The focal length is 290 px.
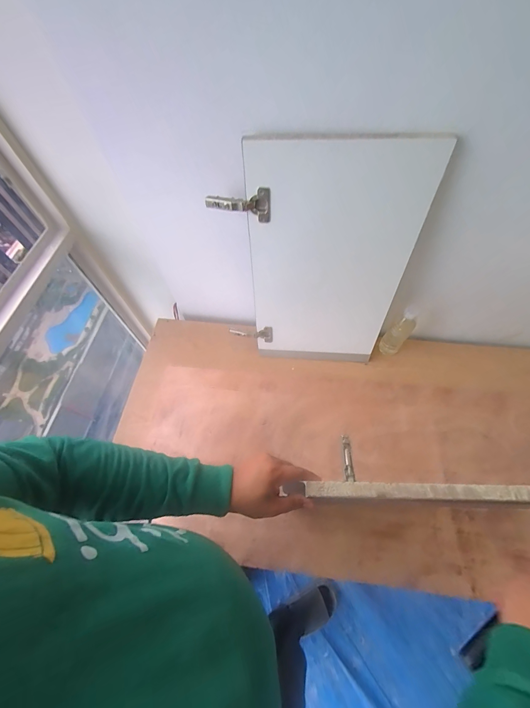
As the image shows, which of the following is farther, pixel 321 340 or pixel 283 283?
pixel 321 340

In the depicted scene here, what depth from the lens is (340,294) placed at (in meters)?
0.73

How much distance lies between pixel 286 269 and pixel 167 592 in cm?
60.4

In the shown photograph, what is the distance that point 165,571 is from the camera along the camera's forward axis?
26.3cm

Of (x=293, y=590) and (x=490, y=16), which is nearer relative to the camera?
(x=490, y=16)

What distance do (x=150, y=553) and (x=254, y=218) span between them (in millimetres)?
528

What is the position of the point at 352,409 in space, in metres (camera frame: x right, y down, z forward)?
(0.237, 0.152, 0.794)

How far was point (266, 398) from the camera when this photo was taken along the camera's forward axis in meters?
0.82

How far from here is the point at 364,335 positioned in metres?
0.78

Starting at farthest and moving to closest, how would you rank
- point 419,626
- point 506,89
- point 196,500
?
point 419,626 → point 506,89 → point 196,500

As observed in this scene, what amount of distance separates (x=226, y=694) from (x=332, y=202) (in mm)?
656

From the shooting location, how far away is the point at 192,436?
2.596 ft

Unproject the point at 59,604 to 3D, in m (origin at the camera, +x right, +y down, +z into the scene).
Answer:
(-0.127, 0.155, 0.180)

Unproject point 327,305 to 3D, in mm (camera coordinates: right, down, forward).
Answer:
(161, -126, 751)

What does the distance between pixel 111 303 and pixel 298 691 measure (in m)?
1.09

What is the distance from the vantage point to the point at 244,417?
0.80 meters

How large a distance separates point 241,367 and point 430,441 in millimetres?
537

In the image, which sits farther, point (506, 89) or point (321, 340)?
point (321, 340)

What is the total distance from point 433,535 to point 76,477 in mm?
713

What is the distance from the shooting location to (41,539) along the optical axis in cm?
20.7

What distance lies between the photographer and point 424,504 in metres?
0.67

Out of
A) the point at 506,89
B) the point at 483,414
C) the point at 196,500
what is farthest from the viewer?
the point at 483,414

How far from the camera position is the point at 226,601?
282 millimetres
